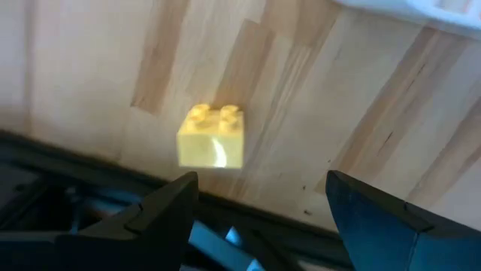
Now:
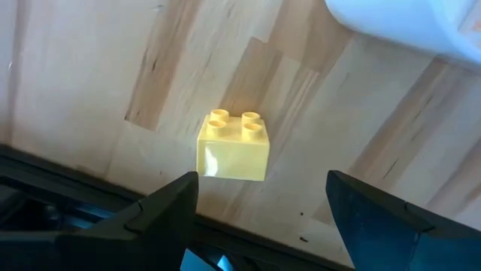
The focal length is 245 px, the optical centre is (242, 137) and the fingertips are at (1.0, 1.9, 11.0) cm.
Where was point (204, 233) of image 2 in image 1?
[212, 210]
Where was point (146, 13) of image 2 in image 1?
[143, 5]
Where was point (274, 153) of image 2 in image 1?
[271, 136]
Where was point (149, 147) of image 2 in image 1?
[155, 131]
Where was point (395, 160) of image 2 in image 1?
[389, 134]
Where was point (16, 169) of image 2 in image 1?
[38, 157]
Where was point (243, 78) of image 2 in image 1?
[239, 59]
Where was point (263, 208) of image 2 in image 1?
[267, 185]
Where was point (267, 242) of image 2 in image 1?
[272, 217]
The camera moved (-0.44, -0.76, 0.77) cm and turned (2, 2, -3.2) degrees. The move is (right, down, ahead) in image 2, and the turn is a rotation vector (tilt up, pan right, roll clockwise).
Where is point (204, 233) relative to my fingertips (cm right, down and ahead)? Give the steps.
In image 1: (212, 210)
Lens distortion: small, but the point shifts too little to triangulate reliably
Estimated depth ≈ 15.3 cm
Right of the camera = (x − centre x) × depth / focal length = (204 − 242) × 15.3 / 245 = -2.4 cm
Down from the camera = (y − centre y) × depth / focal length = (233 − 137) × 15.3 / 245 = 6.0 cm
Offset = (right, down, depth) − fingertips = (-2.4, 6.0, 15.3) − (1.0, 1.9, 11.0) = (-3.4, 4.1, 4.3) cm
Is that point where the fingertips would close? no
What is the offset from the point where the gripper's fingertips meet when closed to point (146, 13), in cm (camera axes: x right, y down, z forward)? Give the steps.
In image 1: (143, 5)
Lens distortion: small
Without the rotation = (143, 5) rotated by (-2, -2, 3.2) degrees = (142, 9)
Parallax in x = 142 − 146 = -4 px, too small to triangulate
Estimated depth ≈ 11.3 cm
Right of the camera = (x − centre x) × depth / focal length = (146 − 242) × 11.3 / 245 = -4.4 cm
Down from the camera = (y − centre y) × depth / focal length = (13 − 137) × 11.3 / 245 = -5.7 cm
Offset = (right, down, depth) − fingertips = (-4.4, -5.7, 11.3) − (1.0, 1.9, 11.0) = (-5.4, -7.6, 0.3) cm
Is that point where the fingertips would close? no
